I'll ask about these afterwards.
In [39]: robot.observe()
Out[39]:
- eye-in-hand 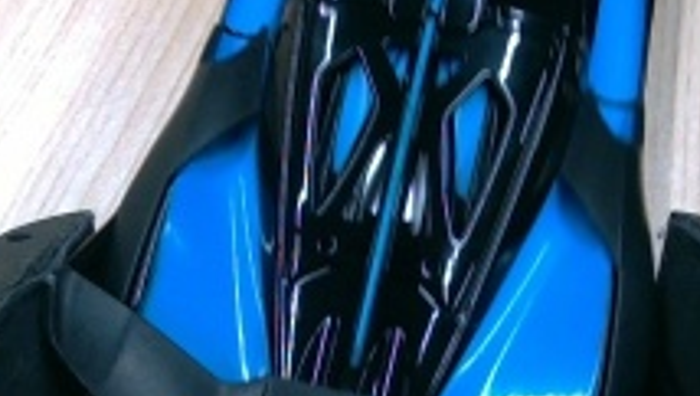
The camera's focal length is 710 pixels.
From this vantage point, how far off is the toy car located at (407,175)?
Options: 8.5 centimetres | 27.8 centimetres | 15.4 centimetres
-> 8.5 centimetres
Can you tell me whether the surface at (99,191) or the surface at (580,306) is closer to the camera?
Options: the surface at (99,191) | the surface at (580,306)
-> the surface at (580,306)
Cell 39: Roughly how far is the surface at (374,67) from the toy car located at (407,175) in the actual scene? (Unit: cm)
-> 1.5 centimetres
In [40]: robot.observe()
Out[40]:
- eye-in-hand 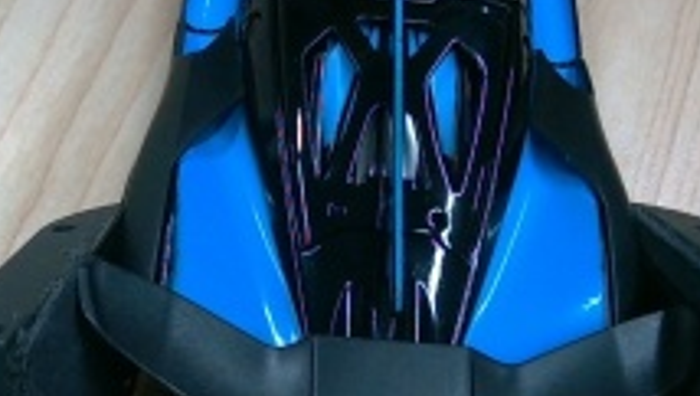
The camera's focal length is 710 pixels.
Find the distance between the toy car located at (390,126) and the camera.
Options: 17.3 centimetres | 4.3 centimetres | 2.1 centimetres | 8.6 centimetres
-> 8.6 centimetres
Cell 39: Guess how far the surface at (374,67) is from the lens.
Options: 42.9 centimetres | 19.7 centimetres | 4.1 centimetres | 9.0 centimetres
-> 9.0 centimetres
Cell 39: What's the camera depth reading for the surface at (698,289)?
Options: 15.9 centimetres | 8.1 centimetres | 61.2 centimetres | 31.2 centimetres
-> 8.1 centimetres
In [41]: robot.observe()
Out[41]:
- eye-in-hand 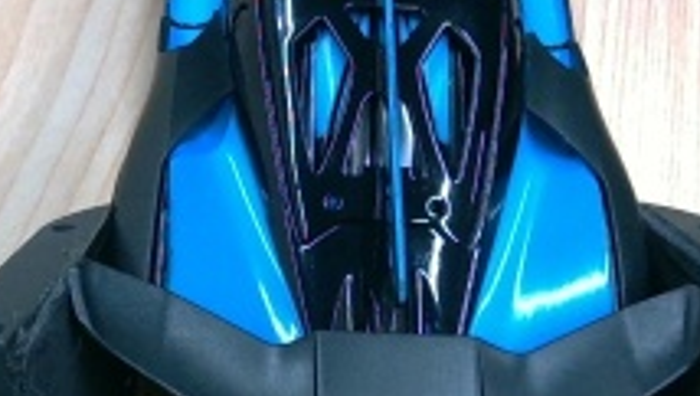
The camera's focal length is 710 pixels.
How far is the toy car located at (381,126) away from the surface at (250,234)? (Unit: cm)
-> 2.0 centimetres
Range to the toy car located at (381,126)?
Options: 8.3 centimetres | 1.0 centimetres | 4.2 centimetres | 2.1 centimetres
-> 8.3 centimetres
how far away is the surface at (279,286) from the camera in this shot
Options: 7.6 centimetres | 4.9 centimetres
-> 7.6 centimetres
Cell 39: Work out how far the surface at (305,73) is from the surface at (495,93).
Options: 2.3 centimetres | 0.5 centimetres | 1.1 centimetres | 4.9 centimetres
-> 2.3 centimetres
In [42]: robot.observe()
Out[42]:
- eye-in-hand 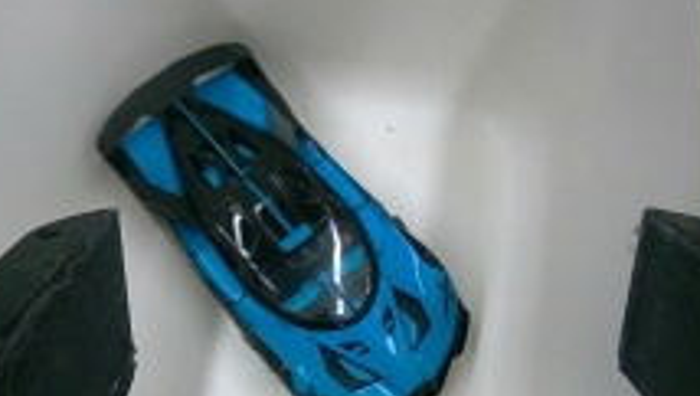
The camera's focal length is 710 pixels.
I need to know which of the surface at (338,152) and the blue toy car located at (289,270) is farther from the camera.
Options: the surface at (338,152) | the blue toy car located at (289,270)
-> the surface at (338,152)
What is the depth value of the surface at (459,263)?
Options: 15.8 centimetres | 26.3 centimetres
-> 26.3 centimetres
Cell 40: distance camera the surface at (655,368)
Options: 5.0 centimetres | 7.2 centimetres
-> 7.2 centimetres
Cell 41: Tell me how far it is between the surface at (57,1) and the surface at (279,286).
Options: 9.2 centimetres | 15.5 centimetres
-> 9.2 centimetres
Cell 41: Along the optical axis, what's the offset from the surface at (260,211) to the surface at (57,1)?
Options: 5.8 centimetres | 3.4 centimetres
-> 5.8 centimetres
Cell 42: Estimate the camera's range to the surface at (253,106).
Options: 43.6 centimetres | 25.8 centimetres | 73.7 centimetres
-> 25.8 centimetres
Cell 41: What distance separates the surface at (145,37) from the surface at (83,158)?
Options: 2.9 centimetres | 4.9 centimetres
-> 2.9 centimetres
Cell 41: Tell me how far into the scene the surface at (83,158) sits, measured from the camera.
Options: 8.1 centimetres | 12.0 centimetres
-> 12.0 centimetres
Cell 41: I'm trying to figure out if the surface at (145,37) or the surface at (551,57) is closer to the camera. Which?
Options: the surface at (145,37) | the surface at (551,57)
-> the surface at (551,57)
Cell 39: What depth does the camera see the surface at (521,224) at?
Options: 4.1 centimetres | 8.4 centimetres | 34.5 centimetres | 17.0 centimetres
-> 8.4 centimetres
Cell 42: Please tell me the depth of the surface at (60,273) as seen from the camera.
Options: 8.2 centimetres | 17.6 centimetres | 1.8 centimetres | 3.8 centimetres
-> 8.2 centimetres
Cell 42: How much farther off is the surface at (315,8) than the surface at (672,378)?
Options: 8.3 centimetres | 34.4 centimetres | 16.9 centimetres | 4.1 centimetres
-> 16.9 centimetres
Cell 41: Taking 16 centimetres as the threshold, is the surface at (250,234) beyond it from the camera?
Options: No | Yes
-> No
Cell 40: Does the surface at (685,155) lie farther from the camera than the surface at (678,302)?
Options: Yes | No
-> Yes
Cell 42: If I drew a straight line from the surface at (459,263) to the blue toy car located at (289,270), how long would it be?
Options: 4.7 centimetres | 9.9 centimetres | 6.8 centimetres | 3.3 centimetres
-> 6.8 centimetres
